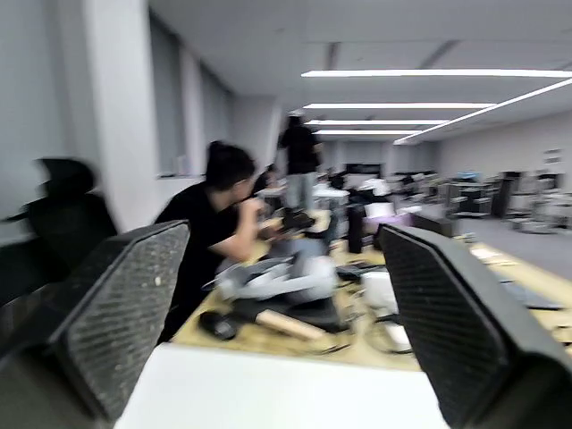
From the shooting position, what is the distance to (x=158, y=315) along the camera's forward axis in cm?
7.6

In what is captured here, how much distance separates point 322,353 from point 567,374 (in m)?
0.541

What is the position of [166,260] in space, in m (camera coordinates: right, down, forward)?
(-0.035, 0.012, 0.080)

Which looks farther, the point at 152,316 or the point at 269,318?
the point at 269,318

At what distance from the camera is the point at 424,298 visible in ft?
0.232

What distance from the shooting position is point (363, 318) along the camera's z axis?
25.41 inches

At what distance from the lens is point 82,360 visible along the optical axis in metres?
0.051

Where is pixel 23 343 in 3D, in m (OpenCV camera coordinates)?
(-0.043, 0.020, 0.044)

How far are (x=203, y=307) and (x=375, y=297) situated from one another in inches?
16.87

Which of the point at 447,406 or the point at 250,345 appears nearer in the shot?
the point at 447,406

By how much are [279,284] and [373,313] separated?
246 millimetres

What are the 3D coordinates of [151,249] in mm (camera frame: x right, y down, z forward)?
(-36, 8, 73)

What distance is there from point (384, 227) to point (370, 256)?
3.725ft

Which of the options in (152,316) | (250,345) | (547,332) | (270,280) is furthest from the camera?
(270,280)

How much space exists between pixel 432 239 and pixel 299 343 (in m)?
0.536

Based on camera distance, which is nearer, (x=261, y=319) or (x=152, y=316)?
(x=152, y=316)

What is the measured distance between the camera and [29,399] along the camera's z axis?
0.044m

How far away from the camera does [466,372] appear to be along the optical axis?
0.184 feet

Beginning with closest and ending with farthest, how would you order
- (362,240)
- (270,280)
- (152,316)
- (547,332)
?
1. (547,332)
2. (152,316)
3. (270,280)
4. (362,240)

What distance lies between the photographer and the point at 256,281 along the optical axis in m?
0.711

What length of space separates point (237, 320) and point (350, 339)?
24.7 centimetres

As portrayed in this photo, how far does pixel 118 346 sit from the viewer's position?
0.061 m

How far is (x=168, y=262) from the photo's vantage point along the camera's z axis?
81mm
